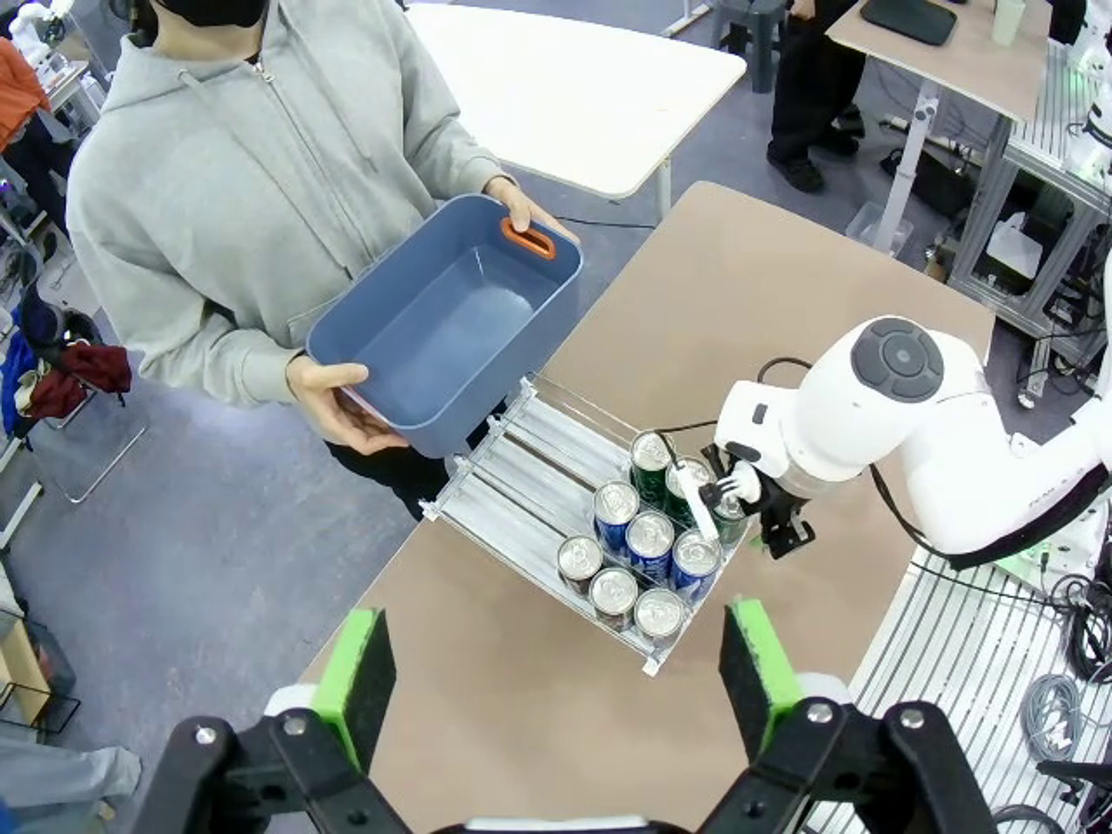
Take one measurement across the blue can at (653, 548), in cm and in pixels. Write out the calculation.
Physical size ≈ 4.6 cm
Edges: (628, 548), (671, 548)
Size in the image = 671 - 628 = 43 px
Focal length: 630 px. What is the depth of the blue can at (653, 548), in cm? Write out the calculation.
Depth = focal length × physical size / size in the image = 630 × 4.6 / 43 = 67.4 cm
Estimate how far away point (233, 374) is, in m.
0.641
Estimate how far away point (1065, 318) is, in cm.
157.3
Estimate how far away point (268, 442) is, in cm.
203.0
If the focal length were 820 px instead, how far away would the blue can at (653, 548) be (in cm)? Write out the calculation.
Depth = focal length × physical size / size in the image = 820 × 4.6 / 43 = 87.7 cm
